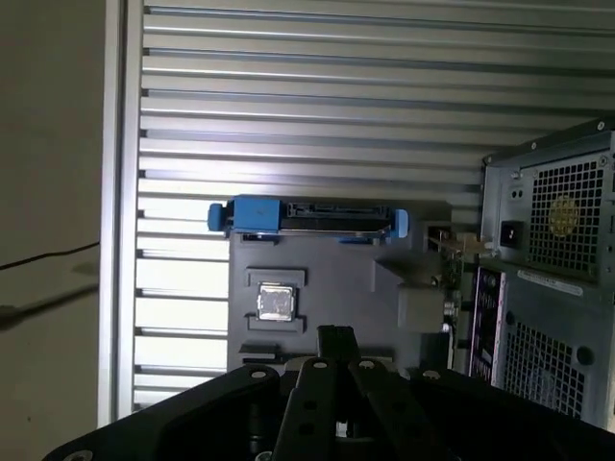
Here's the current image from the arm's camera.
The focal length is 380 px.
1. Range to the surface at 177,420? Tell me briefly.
Maybe 8.5 centimetres.
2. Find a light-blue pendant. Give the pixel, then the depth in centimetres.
No light-blue pendant in view, so I can't say.
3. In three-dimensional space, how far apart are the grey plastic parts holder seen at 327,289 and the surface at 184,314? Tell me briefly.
Just about 14.6 centimetres.
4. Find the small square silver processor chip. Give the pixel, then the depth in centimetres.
276,301, 36.0 centimetres
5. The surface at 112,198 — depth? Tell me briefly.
Roughly 37.1 centimetres from the viewpoint.
